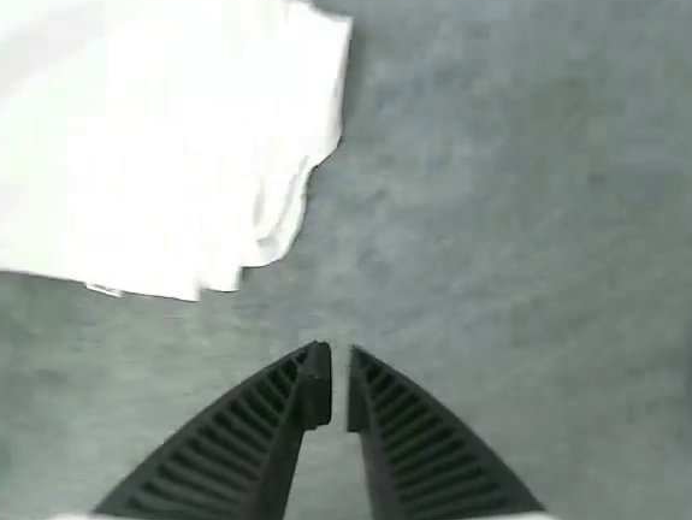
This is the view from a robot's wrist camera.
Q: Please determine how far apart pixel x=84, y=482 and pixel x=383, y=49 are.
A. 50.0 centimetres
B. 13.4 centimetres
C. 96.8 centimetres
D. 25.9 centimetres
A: D
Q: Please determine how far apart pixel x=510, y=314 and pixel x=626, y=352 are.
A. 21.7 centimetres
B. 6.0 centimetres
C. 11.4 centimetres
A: B
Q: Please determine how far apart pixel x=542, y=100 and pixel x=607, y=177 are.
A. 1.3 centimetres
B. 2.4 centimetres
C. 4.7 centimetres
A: C
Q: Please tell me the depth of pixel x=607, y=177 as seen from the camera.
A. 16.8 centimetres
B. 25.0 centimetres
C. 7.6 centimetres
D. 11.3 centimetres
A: B
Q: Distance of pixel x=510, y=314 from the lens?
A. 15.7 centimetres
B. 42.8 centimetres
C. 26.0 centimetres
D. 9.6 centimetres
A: C
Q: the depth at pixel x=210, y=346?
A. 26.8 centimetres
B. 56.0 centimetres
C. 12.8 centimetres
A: A
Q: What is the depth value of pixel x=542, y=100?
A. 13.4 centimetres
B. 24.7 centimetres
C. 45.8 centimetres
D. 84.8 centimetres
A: B
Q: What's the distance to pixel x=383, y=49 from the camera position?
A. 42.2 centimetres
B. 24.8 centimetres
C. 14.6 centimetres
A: B
